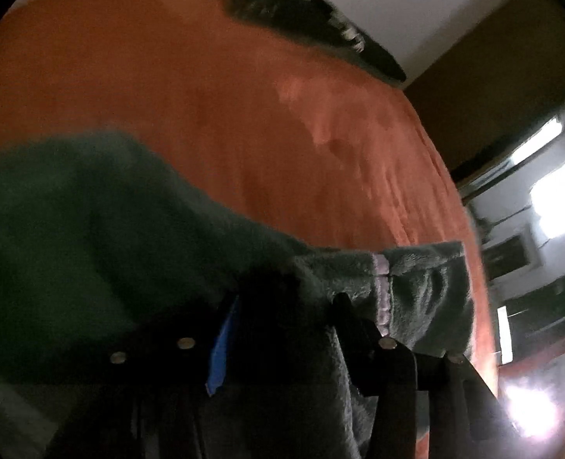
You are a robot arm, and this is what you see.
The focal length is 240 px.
**Camera distance of the green fleece garment at (94, 235) (inches)?**
4.5 inches

**The green fleece garment at (94, 235) from the orange bedspread at (210, 99), distance (inches)?**
7.9 inches

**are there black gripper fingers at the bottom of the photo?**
yes, black gripper fingers show along the bottom edge.

**At what distance from the camera does the orange bedspread at (210, 99) appear (inches)?**
9.5 inches

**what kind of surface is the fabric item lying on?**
it's lying on a reddish-orange cloth-covered surface.

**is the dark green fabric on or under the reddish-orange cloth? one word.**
on

